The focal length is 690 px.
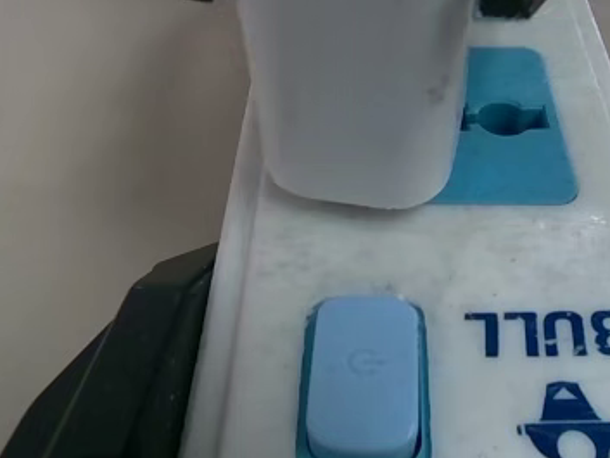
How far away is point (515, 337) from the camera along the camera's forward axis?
72mm

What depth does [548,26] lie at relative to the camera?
114 mm

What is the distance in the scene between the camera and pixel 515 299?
0.08 metres

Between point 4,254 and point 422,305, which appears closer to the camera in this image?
point 422,305

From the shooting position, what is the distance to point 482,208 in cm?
8.4

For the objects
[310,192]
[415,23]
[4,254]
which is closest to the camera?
[415,23]

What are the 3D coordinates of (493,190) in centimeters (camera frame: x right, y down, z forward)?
(2.4, -0.5, 8.6)

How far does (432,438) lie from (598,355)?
2.0 cm

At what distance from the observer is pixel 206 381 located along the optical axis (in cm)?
7.5

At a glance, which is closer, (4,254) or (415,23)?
(415,23)

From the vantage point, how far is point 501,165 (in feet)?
0.29

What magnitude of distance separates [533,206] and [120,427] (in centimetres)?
5.4

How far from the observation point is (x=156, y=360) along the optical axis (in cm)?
7.2

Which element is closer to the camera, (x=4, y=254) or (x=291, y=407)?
(x=291, y=407)

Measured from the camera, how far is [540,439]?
66 mm

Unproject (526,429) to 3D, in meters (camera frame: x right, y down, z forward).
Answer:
(0.022, 0.020, 0.066)

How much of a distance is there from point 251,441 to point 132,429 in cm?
1.2

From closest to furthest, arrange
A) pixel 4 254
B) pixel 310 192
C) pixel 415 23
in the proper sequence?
pixel 415 23 → pixel 310 192 → pixel 4 254

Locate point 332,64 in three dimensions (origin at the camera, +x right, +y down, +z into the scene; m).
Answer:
(0.003, -0.016, 0.067)

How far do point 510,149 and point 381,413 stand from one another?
0.148 ft

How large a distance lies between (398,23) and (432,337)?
33mm

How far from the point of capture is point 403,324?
7.5cm
